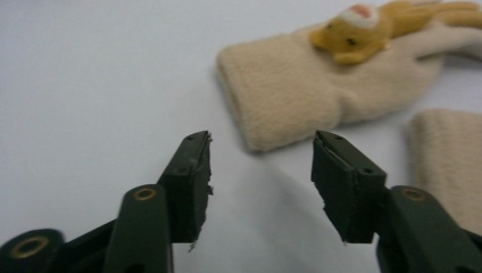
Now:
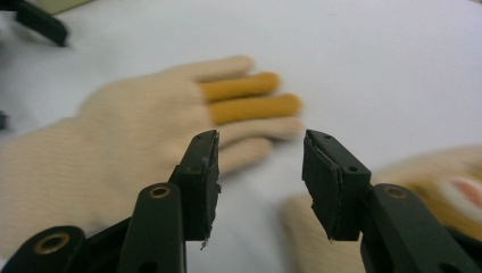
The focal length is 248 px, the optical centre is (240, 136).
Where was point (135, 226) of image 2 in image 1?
on the gripper
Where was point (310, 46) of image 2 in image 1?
out of view
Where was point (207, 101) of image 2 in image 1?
moved
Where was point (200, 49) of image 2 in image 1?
out of view
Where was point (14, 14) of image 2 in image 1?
out of view
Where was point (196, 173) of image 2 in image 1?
on the gripper
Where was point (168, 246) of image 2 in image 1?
on the gripper
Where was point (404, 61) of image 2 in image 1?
out of view
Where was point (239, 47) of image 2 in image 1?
out of view
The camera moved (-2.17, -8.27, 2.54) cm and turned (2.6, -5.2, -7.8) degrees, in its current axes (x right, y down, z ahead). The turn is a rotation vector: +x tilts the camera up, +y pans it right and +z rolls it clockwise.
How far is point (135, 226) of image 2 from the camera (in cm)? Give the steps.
Match in image 1: it moves with the camera, so can't triangulate
Depth ≈ 5.7 cm
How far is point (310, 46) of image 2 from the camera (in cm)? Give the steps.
Match in image 1: out of view, so can't triangulate
Depth ≈ 22.8 cm
